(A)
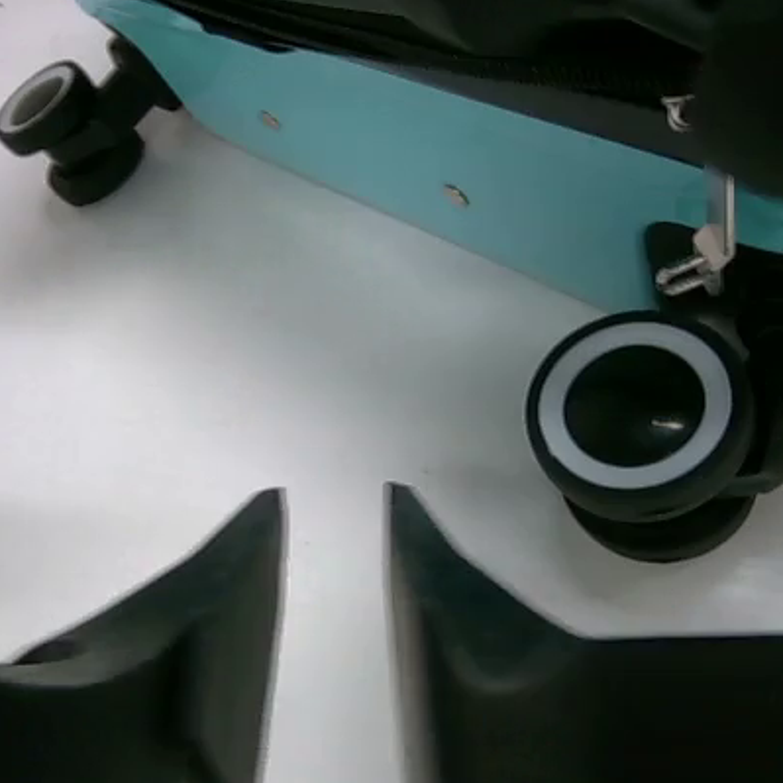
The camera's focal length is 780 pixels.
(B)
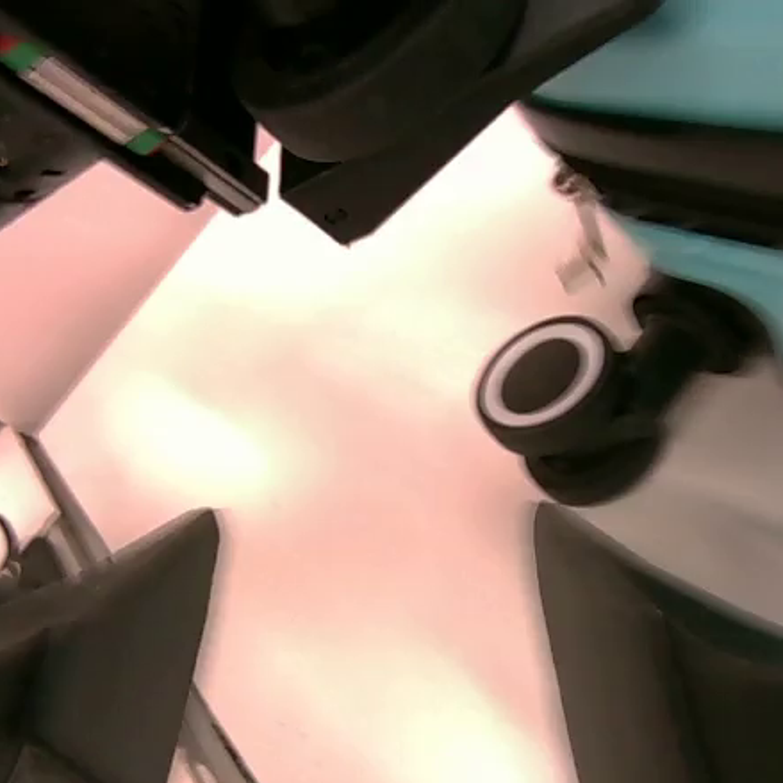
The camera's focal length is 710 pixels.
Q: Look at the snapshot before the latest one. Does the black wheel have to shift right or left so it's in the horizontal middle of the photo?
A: Right
